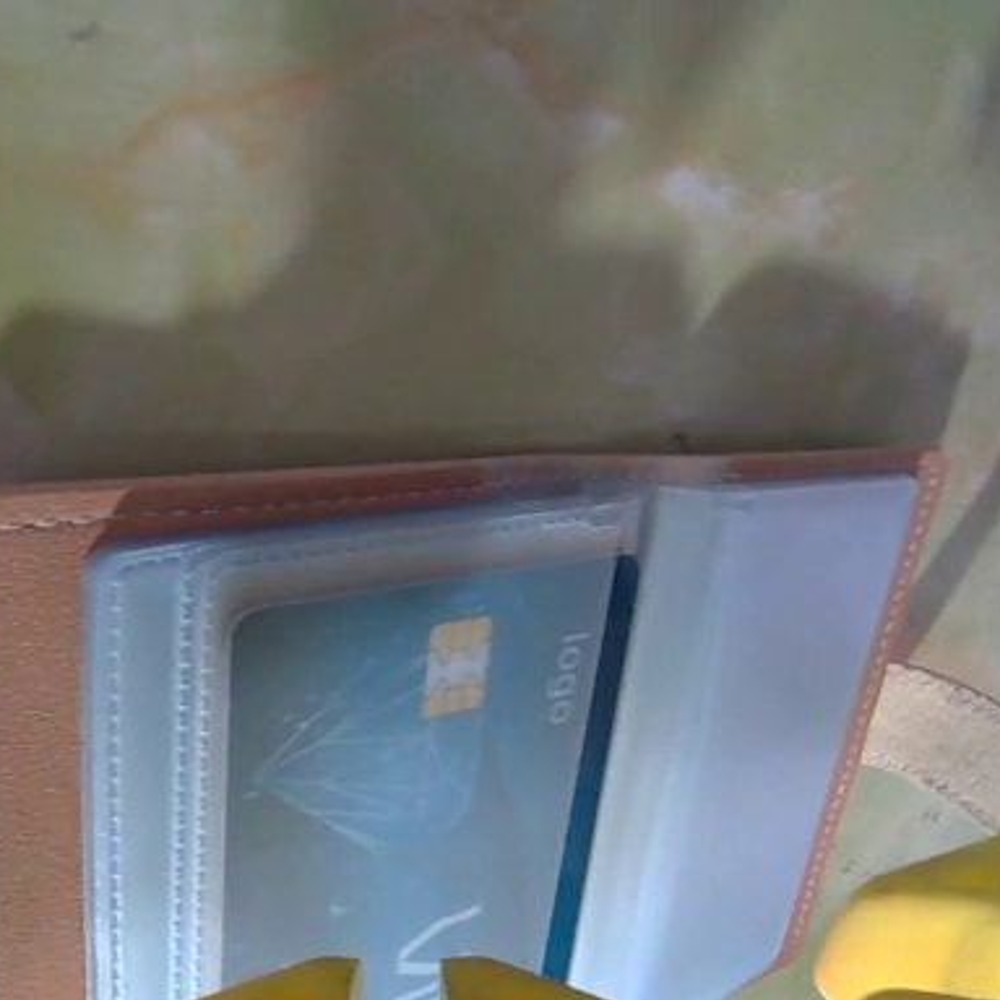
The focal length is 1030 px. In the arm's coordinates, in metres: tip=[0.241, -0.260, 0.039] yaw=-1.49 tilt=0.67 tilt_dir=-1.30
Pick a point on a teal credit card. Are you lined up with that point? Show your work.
Teal credit card: pixel (415, 740)
Going straight down, the gripper lands at: (309, 864)
Gap right in the image ≈ 0.013 m
Gap up in the image ≈ 0.011 m
Image right, in the arm's axes = (cos(yaw), sin(yaw)) = (cos(-1.49), sin(-1.49)) = (0.081, -0.997)
Image up, in the arm's axes = (-sin(yaw), cos(yaw)) = (0.997, 0.081)
Move = gap right × image right + gap up × image up = 0.013 × (0.081, -0.997) + 0.011 × (0.997, 0.081) = (0.012, -0.012) m
New position = tip + move = (0.241, -0.260) + (0.012, -0.012) = (0.253, -0.272) m
Distance to move = √(0.012² + (-0.012)²) = 0.017 m
Lined up (within 0.02 m)? 0.017 < 0.02, so yes
